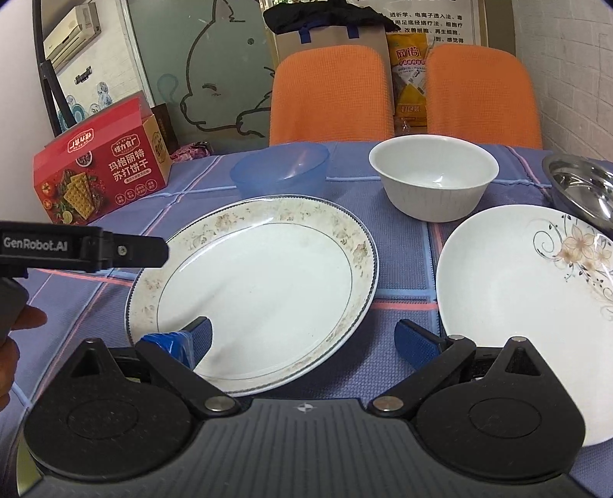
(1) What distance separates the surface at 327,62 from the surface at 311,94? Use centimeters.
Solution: Around 10.8 cm.
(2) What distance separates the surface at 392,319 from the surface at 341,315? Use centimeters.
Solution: Around 3.3 cm.
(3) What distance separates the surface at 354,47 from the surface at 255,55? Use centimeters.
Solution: Around 71.6 cm.
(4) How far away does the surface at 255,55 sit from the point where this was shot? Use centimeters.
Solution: Its depth is about 113.1 cm.
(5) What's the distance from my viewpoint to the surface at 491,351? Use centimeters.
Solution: About 8.1 cm.
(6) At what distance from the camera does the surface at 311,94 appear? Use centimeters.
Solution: 73.3 cm, roughly.
